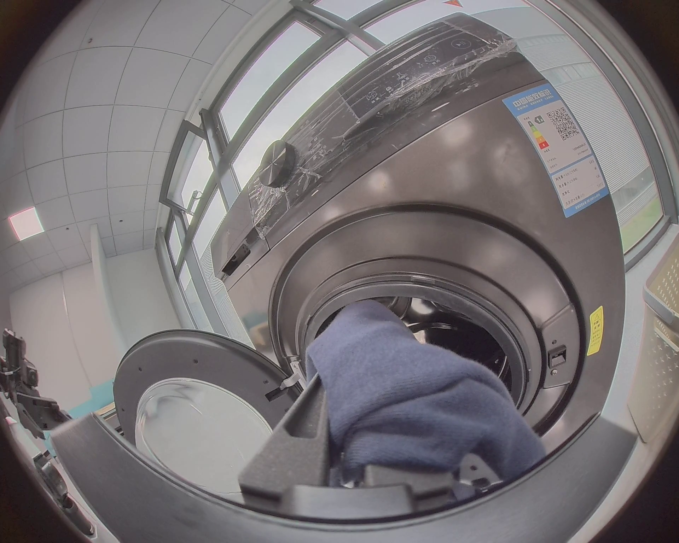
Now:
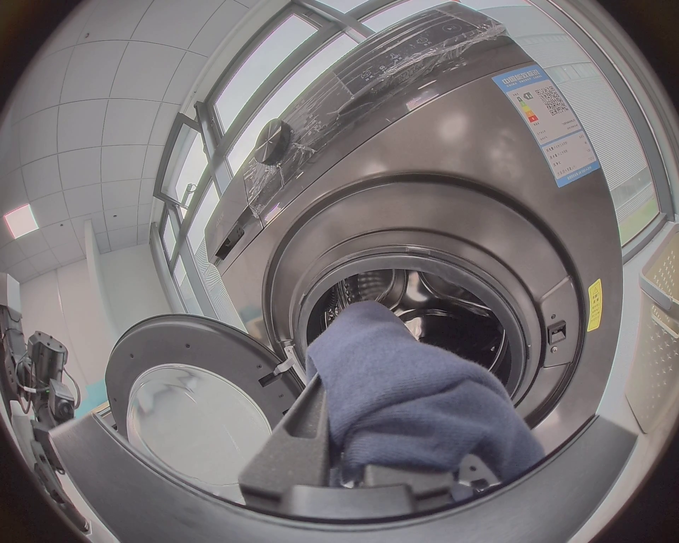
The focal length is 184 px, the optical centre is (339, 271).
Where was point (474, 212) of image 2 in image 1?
[480, 243]
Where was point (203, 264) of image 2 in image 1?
[208, 269]
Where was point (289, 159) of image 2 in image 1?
[294, 183]
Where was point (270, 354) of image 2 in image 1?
[277, 369]
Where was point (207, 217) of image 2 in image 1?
[213, 229]
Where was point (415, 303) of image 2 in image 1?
[419, 315]
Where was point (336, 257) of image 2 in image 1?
[342, 281]
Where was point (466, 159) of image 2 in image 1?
[473, 188]
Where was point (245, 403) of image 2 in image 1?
[252, 416]
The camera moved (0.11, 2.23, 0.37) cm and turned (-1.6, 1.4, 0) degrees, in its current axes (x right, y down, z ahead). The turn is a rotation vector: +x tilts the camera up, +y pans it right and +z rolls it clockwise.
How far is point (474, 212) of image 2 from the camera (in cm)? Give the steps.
Same point in image 1: (480, 243)
Lens distortion: too large to triangulate
Estimated depth: about 13.1 cm
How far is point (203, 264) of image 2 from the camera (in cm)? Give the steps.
Same point in image 1: (208, 269)
Lens distortion: too large to triangulate
Estimated depth: about 203.2 cm
